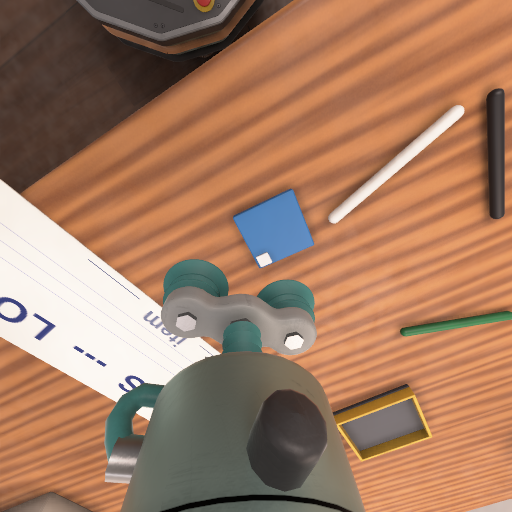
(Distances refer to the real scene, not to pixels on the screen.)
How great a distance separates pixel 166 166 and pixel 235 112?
0.265ft

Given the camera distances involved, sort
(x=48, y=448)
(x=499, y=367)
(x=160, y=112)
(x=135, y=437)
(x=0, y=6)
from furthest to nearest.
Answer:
(x=0, y=6)
(x=48, y=448)
(x=499, y=367)
(x=160, y=112)
(x=135, y=437)

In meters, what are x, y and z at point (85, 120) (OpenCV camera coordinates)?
(-0.582, -0.462, 0.848)

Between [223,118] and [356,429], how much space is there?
508mm

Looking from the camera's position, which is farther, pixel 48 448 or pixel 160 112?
pixel 48 448

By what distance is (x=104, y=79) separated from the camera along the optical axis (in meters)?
0.80

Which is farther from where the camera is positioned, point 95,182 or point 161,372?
point 161,372

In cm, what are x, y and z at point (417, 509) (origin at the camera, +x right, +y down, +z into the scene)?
(38.2, 59.9, 58.8)

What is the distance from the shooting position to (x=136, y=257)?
10.82 inches

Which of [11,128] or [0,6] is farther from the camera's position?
[11,128]

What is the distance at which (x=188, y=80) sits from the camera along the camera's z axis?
8.24 inches

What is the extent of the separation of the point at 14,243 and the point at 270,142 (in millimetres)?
282

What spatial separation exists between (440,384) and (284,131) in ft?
1.47

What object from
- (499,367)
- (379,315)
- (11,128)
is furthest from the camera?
(11,128)

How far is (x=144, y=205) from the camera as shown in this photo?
9.88 inches

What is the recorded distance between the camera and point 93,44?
2.508 ft

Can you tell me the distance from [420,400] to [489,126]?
40.5 centimetres

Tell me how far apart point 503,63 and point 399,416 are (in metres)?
0.48

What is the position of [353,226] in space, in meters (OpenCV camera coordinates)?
(0.107, -0.032, 0.273)

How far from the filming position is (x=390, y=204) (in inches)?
10.41

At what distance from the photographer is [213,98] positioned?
0.21 meters

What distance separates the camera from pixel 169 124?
22.2 centimetres

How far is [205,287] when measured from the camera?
111 millimetres
